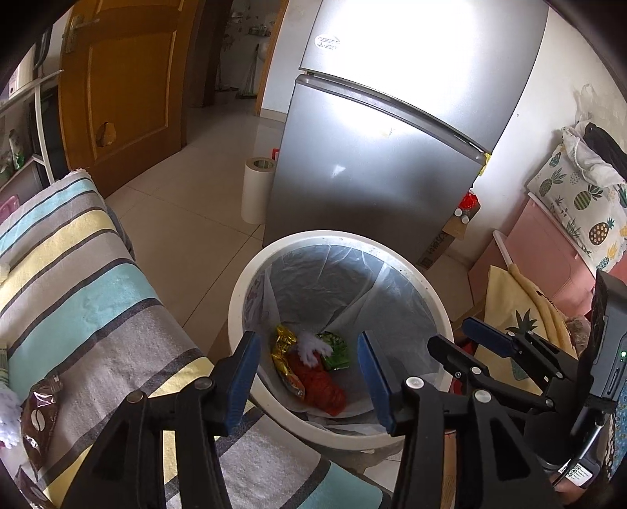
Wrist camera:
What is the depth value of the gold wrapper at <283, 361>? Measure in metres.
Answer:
0.335 metres.
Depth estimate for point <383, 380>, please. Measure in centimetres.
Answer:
8.1 centimetres.
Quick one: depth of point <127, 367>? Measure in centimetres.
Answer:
10.6 centimetres.
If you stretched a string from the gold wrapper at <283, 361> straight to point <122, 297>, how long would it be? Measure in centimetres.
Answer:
25.0 centimetres.
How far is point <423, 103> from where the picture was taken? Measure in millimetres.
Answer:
368 millimetres.
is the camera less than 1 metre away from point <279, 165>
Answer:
Yes.
